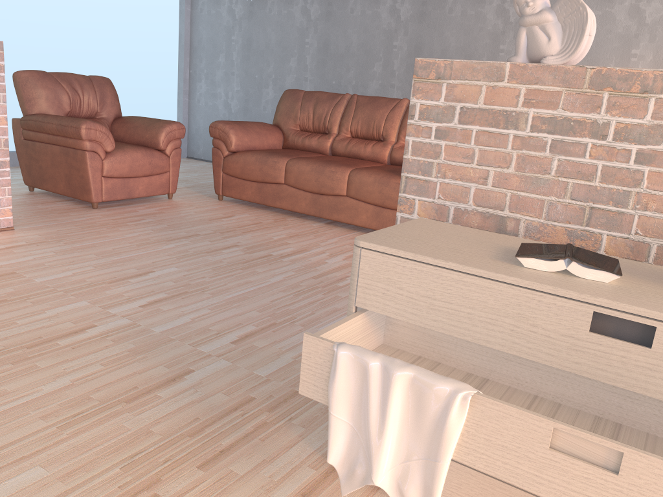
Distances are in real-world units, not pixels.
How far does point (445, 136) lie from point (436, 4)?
4.16 m

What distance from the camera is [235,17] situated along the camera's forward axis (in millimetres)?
6566

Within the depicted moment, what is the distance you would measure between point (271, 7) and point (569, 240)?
220 inches

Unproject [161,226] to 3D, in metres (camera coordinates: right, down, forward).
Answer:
(-1.12, -0.14, 3.78)

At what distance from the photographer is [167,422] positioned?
1.62 metres

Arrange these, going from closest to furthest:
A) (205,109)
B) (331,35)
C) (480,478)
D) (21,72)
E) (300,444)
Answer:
1. (480,478)
2. (300,444)
3. (21,72)
4. (331,35)
5. (205,109)

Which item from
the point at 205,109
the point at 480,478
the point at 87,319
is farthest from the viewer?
the point at 205,109

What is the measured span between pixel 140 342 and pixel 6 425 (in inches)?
23.5

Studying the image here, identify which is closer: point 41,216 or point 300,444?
point 300,444

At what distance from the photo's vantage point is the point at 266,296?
2.68m

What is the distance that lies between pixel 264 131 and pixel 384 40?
165 cm

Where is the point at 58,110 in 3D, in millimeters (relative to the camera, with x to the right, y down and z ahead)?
(-2068, -1043, 4352)

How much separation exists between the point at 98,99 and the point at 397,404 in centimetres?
434

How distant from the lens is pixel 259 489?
1.38 meters

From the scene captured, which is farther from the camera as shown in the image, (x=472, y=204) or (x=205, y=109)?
(x=205, y=109)

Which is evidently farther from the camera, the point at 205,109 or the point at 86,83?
the point at 205,109

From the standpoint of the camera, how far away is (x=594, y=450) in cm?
92

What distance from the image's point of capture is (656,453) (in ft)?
3.66

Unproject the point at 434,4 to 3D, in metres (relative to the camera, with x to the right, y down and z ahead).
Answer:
(0.95, -2.25, 5.29)

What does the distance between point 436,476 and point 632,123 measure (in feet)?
3.14

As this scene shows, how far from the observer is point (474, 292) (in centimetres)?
119

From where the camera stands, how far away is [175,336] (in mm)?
2173

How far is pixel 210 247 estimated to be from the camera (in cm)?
340
